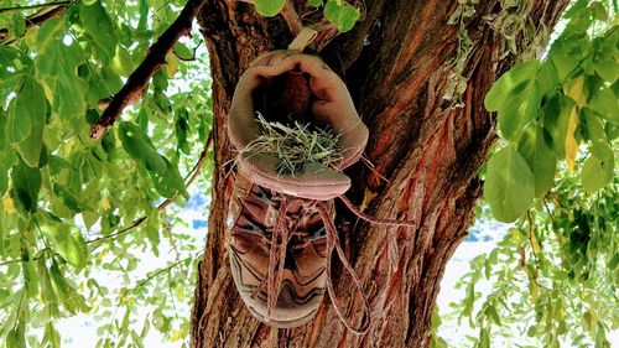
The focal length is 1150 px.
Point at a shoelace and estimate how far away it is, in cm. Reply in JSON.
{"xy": [332, 243], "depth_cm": 105.9}
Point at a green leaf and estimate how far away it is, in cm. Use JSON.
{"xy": [27, 120], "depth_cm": 85.5}
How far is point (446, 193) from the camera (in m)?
1.13
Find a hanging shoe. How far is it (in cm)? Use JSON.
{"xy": [289, 202], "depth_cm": 103.1}
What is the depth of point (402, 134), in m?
1.10
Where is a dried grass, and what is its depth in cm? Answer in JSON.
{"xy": [295, 145], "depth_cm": 100.1}
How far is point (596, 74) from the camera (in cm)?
82.2
